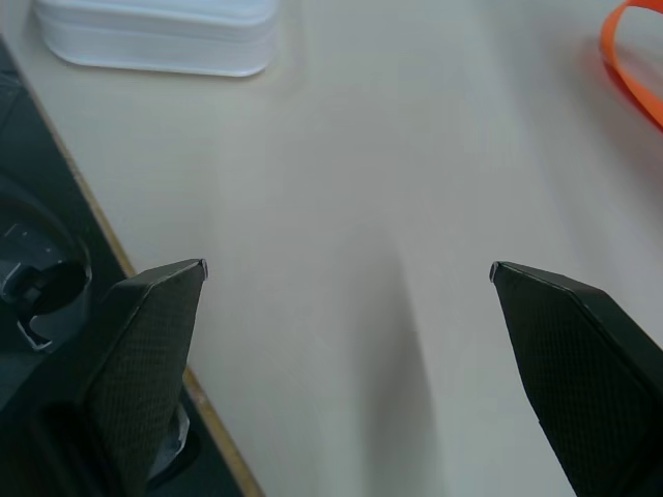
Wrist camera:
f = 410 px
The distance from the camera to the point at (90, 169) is 13.6 centimetres.
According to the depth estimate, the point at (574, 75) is 23.5 centimetres from the camera.
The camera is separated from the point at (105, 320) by 6.4 centimetres.
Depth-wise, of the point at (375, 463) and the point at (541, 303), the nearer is the point at (541, 303).
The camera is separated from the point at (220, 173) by 14.5 centimetres.
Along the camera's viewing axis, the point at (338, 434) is 11.4 centimetres out.
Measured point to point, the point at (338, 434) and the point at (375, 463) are 1.3 centimetres apart.
